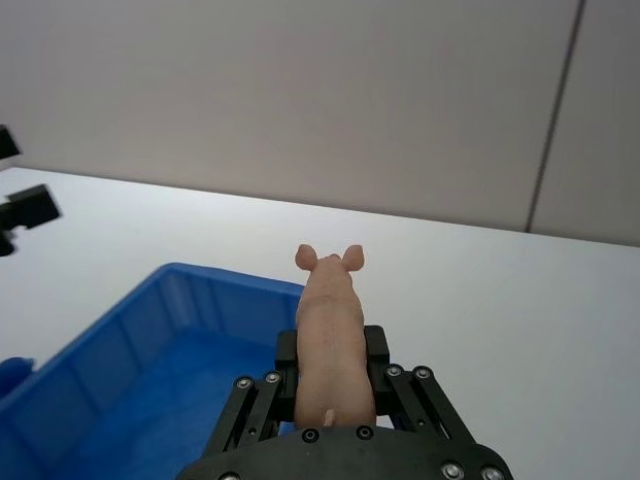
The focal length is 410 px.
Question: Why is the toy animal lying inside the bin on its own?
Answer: It isn't lying in the bin; it is being held between the gripper's fingers.

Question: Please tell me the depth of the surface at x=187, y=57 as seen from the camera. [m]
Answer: 0.564

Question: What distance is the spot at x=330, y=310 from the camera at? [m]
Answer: 0.162

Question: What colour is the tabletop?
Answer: The tabletop is white.

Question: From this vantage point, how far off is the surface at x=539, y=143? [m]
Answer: 0.450

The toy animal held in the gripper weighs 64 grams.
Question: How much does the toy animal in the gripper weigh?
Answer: 64 grams

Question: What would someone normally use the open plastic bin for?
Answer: Holding or storing things

